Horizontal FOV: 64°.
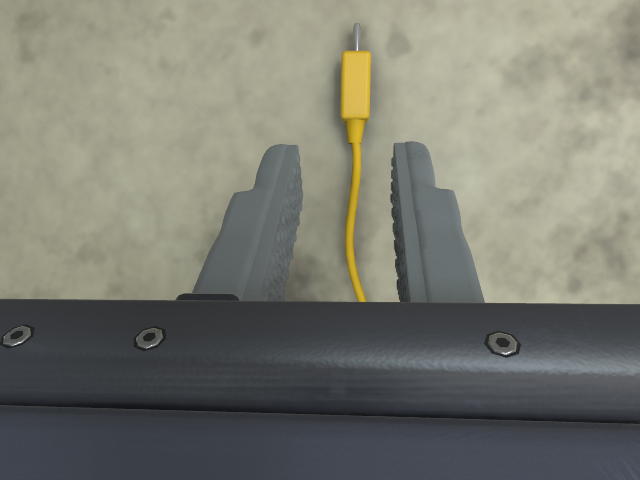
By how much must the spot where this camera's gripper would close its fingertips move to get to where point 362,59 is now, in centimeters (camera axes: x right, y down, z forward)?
(1.0, -5.7, 6.0)

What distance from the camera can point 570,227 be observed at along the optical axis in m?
0.23

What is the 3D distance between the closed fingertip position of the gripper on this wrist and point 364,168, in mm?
77

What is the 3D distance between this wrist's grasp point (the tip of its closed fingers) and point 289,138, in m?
0.09

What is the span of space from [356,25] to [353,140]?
0.05 m

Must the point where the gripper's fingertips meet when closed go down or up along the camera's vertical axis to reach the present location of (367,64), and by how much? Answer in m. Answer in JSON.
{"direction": "up", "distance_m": 0.055}

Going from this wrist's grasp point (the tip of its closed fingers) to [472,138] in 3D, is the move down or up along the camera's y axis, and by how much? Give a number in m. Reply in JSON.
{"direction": "up", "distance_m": 0.025}

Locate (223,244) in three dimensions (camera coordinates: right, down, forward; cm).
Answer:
(-2.2, 0.1, 11.5)

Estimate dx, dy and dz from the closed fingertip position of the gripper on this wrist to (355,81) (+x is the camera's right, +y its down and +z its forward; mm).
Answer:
(7, -48, 61)

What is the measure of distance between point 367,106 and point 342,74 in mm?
18

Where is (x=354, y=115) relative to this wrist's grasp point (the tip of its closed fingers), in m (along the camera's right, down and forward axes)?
(0.007, -0.033, 0.062)

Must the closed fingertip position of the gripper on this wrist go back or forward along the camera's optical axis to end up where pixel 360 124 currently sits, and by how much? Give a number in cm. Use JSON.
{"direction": "forward", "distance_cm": 6.5}

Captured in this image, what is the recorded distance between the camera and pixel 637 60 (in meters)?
0.22

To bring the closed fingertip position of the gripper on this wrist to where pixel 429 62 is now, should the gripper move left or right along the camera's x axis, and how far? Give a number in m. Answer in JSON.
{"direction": "right", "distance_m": 0.042}

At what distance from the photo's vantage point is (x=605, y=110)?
0.23 meters

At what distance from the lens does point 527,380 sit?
6.5cm

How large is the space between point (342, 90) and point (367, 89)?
1.1 centimetres

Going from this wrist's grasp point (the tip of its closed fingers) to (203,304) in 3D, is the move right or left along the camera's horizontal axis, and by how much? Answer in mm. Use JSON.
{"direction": "left", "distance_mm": 27}

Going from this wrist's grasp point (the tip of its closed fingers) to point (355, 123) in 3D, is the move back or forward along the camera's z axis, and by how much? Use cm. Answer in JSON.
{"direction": "forward", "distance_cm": 6.4}

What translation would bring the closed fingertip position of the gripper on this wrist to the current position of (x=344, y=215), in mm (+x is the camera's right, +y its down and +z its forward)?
(3, 10, 77)
